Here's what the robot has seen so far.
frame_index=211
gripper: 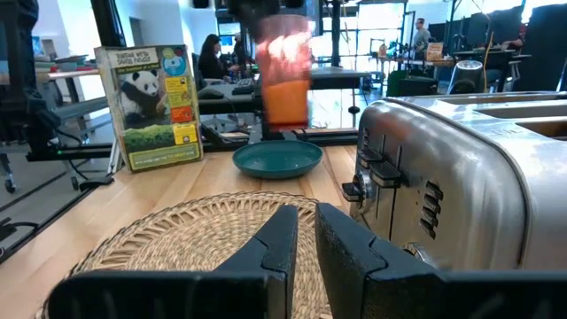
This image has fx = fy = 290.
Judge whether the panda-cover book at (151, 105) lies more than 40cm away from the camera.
Yes.
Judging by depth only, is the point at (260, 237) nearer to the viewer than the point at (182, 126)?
Yes.
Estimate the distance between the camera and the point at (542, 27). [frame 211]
344.8cm.
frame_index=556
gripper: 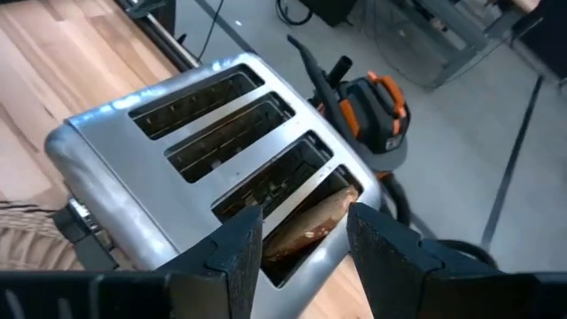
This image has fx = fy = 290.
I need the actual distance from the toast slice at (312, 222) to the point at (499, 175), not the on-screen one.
285.2cm.
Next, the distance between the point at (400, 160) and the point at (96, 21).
121.1cm.
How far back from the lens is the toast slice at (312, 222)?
26.3cm.
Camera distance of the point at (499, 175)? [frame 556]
243.8cm.
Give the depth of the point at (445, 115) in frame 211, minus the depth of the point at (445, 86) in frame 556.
-261.7cm.
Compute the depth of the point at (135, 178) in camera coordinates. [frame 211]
61.6cm.
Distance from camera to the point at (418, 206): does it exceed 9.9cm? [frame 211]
Yes.
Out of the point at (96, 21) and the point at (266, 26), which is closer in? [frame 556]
The point at (96, 21).
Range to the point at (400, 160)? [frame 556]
130.8cm.
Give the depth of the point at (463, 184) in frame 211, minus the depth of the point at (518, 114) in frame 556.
-300.6cm.
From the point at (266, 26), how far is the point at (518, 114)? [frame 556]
299.6cm.
